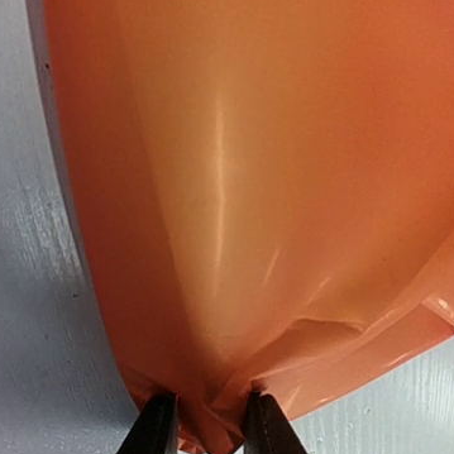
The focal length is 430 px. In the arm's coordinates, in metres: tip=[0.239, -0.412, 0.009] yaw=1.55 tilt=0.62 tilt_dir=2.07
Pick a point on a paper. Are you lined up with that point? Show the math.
Paper: at (328, 124)
Spot straight below the gripper: (216, 408)
Error right in the picture ≈ 0.034 m
Error up in the picture ≈ 0.066 m
Picture right, in the arm's axes = (cos(yaw), sin(yaw)) = (cos(1.55), sin(1.55)) = (0.021, 1.000)
Picture up, in the arm's axes = (-sin(yaw), cos(yaw)) = (-1.000, 0.021)
Move = error right * picture right + error up * picture up = 0.034 * (0.021, 1.000) + 0.066 * (-1.000, 0.021) = (-0.065, 0.035) m
New position = tip + move = (0.239, -0.412) + (-0.065, 0.035) = (0.174, -0.377) m
Distance to move = sqrt((-0.065)^2 + 0.035^2) = 0.074 m
Lined up (within 0.02 m)? 0.074 >= 0.02, so no
